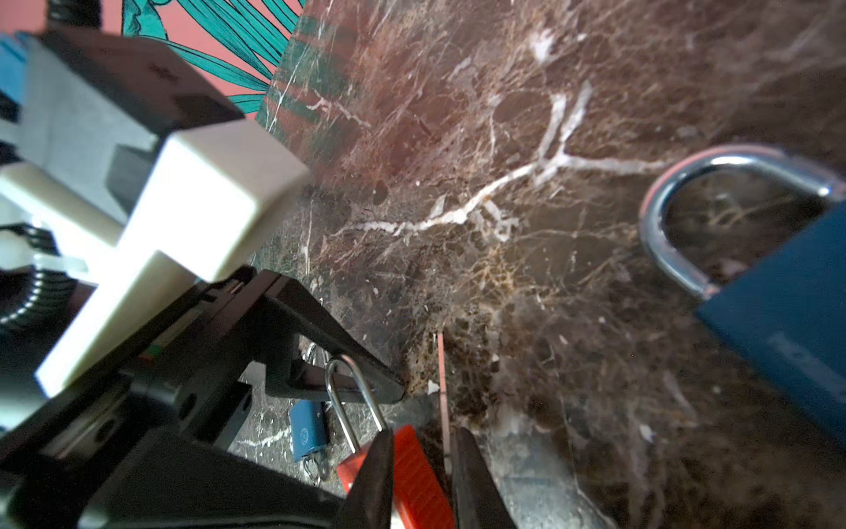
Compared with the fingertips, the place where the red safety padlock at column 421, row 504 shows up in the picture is lower.
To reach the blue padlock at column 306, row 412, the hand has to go left.
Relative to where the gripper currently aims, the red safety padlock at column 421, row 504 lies 0.2 cm to the right and 3.7 cm down.
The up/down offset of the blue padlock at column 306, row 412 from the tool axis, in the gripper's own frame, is 9.0 cm down.
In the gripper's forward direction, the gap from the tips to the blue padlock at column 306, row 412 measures 8.7 cm.
